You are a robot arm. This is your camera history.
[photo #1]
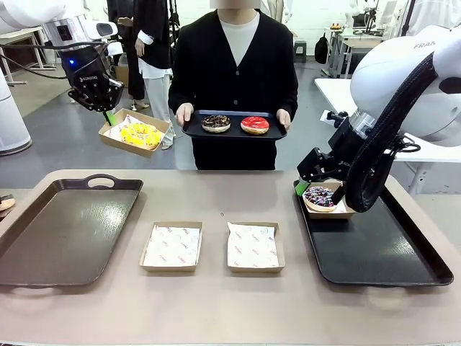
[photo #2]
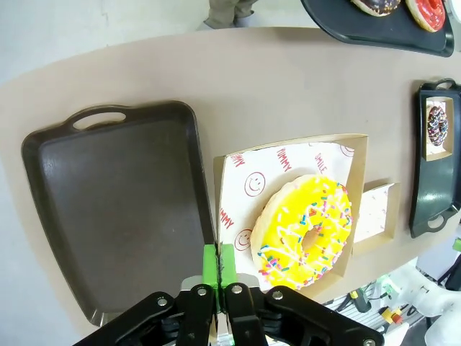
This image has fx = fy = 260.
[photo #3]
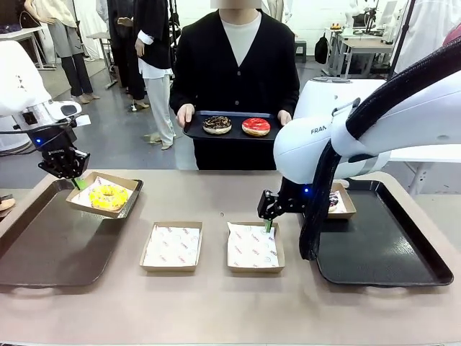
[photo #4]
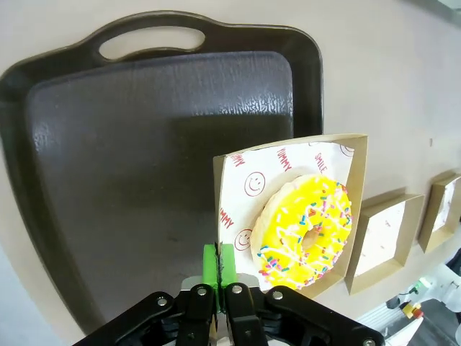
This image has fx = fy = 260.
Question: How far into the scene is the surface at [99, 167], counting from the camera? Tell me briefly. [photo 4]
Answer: 21.6 centimetres from the camera.

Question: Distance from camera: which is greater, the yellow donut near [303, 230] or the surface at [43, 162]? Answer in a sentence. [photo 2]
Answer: My answer is the surface at [43, 162].

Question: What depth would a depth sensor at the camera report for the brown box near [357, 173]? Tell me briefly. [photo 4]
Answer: Looks like 19.8 centimetres.

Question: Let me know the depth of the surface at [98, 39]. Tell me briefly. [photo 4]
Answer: Close to 16.4 centimetres.

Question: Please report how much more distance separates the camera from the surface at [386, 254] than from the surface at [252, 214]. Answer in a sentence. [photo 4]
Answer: The surface at [386, 254] sits 20.8 centimetres further back.

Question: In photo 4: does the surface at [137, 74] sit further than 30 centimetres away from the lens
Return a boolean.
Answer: false

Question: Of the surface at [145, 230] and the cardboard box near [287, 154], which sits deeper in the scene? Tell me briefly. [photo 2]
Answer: Farther: the surface at [145, 230]

